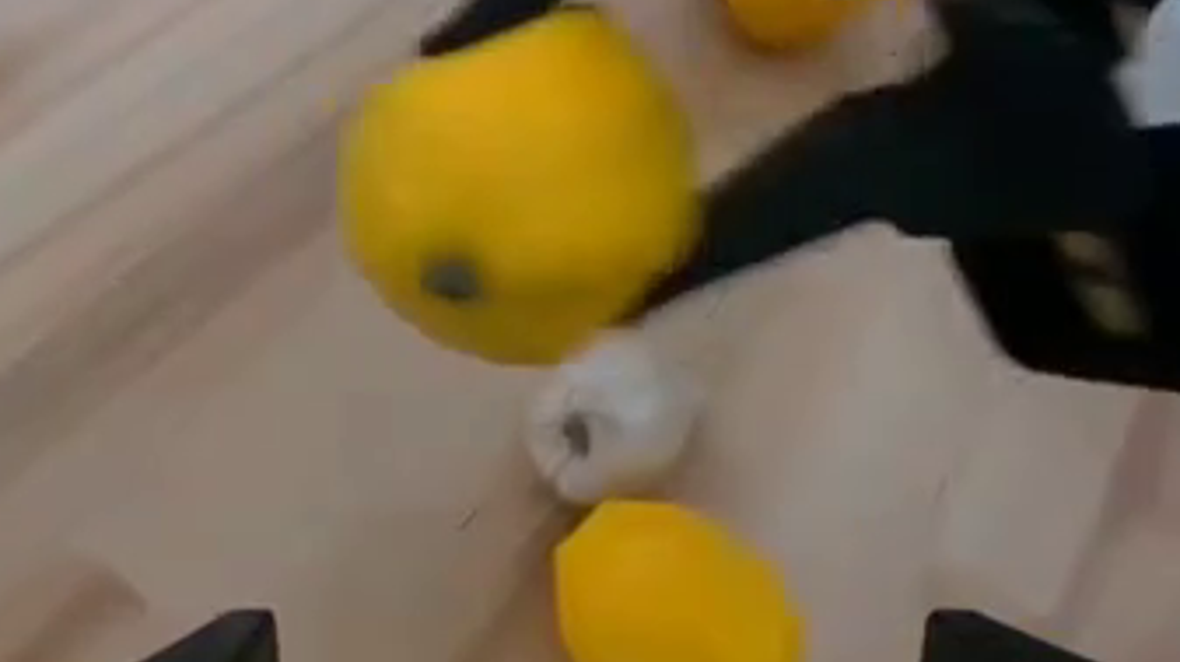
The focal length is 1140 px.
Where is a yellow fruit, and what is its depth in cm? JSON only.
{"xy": [516, 159], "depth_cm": 14.0}
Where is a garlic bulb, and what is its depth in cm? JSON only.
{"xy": [618, 404], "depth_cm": 28.7}
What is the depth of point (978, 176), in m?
0.167
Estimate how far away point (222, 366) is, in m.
0.309
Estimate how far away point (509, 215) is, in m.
0.139
